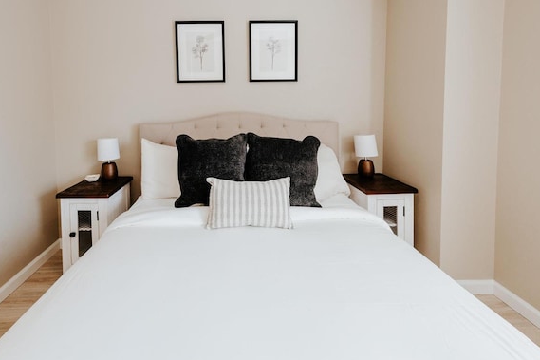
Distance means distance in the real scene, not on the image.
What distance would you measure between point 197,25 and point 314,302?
280 centimetres

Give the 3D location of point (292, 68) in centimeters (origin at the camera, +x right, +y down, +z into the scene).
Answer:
(18, -90, 382)

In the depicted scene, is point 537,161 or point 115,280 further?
point 537,161

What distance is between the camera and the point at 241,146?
3068mm

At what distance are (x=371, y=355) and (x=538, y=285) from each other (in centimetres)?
185

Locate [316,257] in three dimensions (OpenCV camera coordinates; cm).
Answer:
(20, 34, 204)

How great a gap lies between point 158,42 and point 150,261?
2.29 metres

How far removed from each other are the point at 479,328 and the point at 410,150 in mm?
2220

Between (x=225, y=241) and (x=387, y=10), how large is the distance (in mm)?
2550

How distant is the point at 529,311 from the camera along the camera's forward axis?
2702 mm

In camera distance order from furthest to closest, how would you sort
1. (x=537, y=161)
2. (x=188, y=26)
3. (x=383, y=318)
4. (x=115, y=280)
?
(x=188, y=26)
(x=537, y=161)
(x=115, y=280)
(x=383, y=318)

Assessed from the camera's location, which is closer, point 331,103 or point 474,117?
point 474,117

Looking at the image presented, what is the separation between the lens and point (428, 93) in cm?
318

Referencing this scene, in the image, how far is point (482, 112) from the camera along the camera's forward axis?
297 cm

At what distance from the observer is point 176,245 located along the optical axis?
2231mm

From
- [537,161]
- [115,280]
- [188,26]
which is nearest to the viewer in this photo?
[115,280]

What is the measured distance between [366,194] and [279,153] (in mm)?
681

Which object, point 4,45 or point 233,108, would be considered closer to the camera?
point 4,45

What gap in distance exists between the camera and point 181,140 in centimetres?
308

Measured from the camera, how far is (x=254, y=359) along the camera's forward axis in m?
1.22

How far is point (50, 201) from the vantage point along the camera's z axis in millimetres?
3783

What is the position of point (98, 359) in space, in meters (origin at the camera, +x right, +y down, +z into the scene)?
(-0.45, 0.47, 1.23)

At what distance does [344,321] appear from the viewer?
1.43 m
